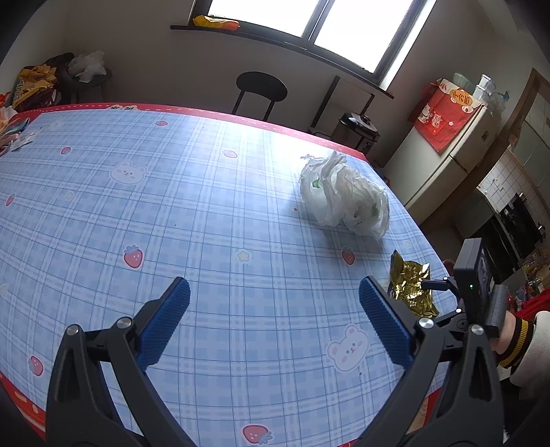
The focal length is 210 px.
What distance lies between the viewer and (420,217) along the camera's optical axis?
5.364 feet

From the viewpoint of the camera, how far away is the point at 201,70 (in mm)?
925

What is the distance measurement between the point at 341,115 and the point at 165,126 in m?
1.368

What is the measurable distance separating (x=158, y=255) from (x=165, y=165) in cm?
16.3

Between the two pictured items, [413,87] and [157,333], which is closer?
[157,333]

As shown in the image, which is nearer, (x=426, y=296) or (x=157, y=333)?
(x=157, y=333)

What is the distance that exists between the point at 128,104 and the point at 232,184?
1.345 feet

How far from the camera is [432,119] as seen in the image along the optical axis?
115.8 cm

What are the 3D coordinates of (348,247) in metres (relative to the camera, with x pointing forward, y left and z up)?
(0.327, -0.119, -0.044)

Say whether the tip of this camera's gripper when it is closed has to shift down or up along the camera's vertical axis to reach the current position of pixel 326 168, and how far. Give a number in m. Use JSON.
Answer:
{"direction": "up", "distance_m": 0.110}

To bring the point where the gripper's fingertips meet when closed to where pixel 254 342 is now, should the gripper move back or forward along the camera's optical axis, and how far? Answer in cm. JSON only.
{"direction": "forward", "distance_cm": 6.4}

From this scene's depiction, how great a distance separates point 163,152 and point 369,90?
1513mm

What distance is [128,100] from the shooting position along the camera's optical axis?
2.951 feet

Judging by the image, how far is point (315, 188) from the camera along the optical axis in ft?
1.014

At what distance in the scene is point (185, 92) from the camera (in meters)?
1.008

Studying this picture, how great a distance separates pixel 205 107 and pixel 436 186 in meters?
1.751

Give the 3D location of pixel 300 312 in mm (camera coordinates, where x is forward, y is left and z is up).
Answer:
(233, -30, -109)

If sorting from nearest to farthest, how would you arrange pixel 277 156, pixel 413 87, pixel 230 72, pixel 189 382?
pixel 189 382 → pixel 277 156 → pixel 230 72 → pixel 413 87

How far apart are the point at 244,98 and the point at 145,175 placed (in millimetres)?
1121

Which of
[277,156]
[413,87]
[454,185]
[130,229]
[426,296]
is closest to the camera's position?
[130,229]

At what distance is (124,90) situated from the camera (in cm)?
83.1

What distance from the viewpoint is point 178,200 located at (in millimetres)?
274

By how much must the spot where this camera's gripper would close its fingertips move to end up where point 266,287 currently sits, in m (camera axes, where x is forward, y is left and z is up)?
(0.110, 0.009, -0.044)

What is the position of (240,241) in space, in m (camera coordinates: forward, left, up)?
(0.270, 0.045, -0.026)

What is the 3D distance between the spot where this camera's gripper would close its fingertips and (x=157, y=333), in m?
0.079

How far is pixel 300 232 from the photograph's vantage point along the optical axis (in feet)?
1.031
